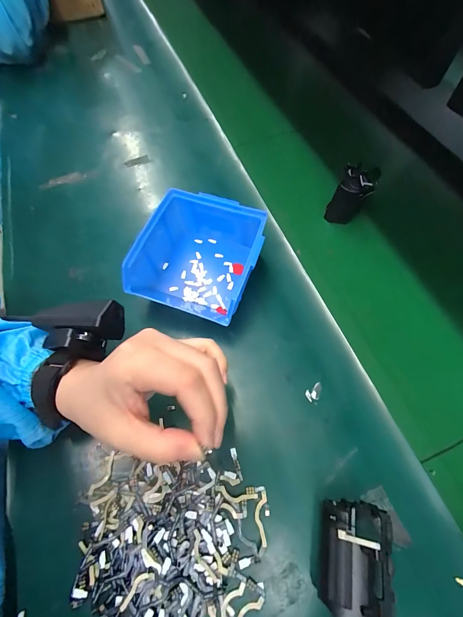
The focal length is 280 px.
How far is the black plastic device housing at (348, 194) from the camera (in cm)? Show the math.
Endpoints: (360, 165), (331, 223)
Real size ≈ 8.4 cm
Size in the image = √((360 − 331)² + (223 − 165)²) = 65 px
Distance from the camera = focal length × real size / size in the image = 280 × 8.4 / 65 = 36.2 cm
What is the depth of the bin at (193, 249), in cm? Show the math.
Endpoints: (139, 232), (252, 271)
Real size ≈ 13.7 cm
Size in the image = √((252 − 139)² + (271 − 232)²) = 120 px
Distance from the camera = focal length × real size / size in the image = 280 × 13.7 / 120 = 32.0 cm
